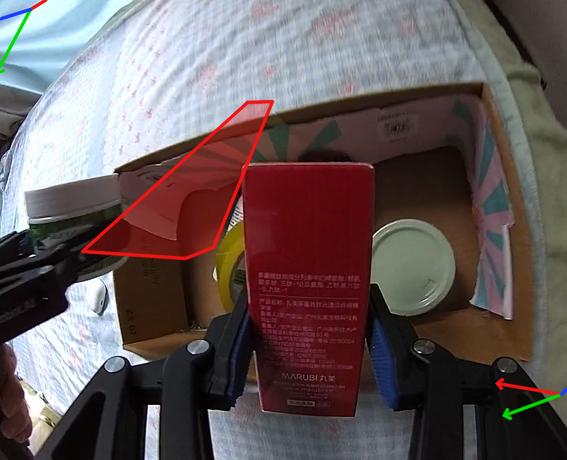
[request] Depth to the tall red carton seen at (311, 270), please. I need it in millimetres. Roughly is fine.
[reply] Approximately 87 mm
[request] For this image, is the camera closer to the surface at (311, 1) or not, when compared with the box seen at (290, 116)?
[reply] No
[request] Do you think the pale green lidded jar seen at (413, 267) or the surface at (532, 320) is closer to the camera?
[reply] The surface at (532, 320)
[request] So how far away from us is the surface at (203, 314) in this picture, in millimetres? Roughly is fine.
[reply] Approximately 297 mm
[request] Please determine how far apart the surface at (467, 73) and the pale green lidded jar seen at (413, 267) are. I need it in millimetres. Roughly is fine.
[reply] Approximately 193 mm
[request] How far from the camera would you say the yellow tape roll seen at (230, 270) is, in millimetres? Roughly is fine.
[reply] Approximately 191 mm
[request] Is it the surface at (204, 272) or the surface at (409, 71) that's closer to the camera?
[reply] The surface at (409, 71)
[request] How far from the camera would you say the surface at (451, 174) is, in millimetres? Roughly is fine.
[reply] Approximately 206 mm
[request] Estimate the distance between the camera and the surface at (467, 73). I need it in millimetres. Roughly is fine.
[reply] Approximately 199 mm
